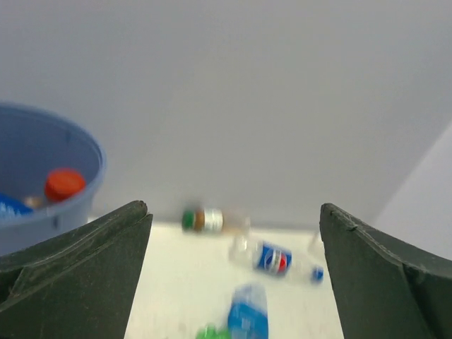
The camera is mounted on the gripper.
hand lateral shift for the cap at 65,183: 20.2 centimeters to the left.
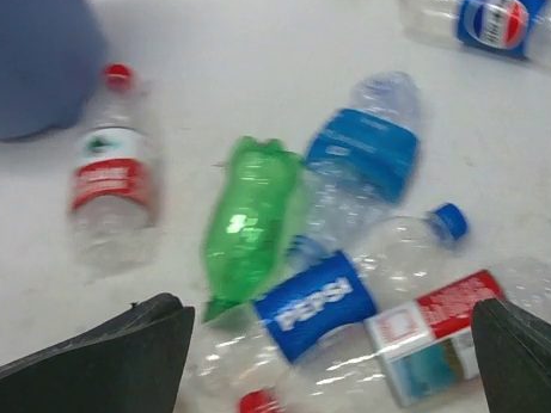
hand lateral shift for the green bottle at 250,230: 6.8 centimeters to the left.
